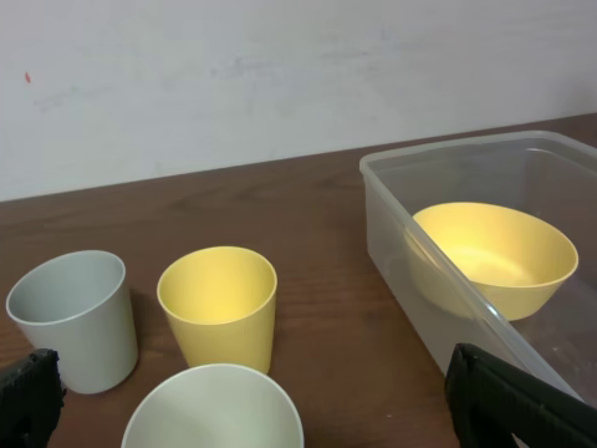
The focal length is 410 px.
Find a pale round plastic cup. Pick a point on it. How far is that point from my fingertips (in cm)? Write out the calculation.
Where the fingertips would meet: pixel (241, 368), depth ≈ 9.5 cm
Pale round plastic cup: pixel (66, 305), depth ≈ 30.5 cm
Ahead = object depth - fingertip depth = 30.5 - 9.5 = 21.0 cm
Right of the fingertips ≈ -13.5 cm
Down from the fingertips ≈ 2.7 cm
Total distance = √(ahead² + right² + down²) = √(21.0² + (-13.5)² + 2.7²) = 25.1 cm
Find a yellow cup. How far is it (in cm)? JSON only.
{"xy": [215, 288], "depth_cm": 30.0}
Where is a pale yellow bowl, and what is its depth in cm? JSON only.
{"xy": [514, 255], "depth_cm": 34.3}
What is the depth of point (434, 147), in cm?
35.8
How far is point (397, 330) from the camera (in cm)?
31.6
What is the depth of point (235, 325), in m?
0.23
